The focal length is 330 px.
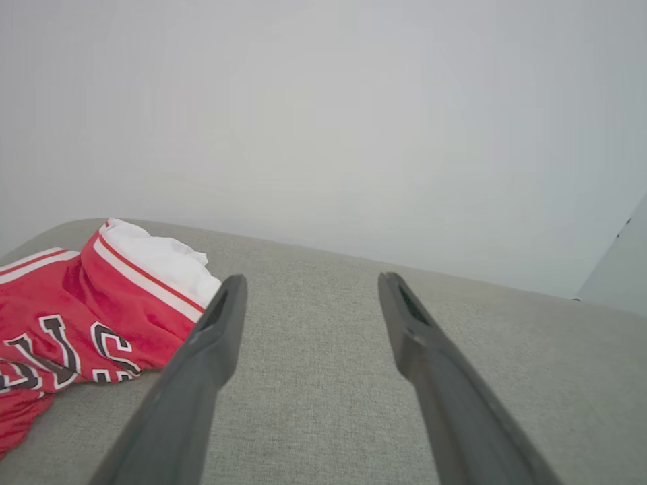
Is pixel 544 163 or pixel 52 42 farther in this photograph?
pixel 544 163

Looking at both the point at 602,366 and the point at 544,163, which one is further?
the point at 544,163

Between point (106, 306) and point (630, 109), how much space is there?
2.710ft

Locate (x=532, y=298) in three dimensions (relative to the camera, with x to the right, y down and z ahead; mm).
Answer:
(293, 79, 470)

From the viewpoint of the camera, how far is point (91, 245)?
0.28 m

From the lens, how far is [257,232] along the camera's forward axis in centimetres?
64.6

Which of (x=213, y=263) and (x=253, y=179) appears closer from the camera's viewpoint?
(x=213, y=263)

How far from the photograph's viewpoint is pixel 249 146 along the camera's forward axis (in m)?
0.57

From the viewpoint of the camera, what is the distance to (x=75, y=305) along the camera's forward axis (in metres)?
0.23

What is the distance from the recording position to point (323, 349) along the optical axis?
1.002 ft

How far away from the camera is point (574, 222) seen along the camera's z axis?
26.59 inches

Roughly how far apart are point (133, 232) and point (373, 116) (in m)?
0.41

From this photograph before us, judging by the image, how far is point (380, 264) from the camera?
18.71 inches

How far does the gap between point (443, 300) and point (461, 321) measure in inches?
1.53

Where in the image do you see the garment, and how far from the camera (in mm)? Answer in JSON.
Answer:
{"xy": [5, 343], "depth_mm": 197}

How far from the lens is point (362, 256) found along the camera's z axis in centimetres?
68.4

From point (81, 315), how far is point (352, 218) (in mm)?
485

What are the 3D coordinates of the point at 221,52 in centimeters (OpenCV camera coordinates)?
(-15.6, -29.1, 49.2)
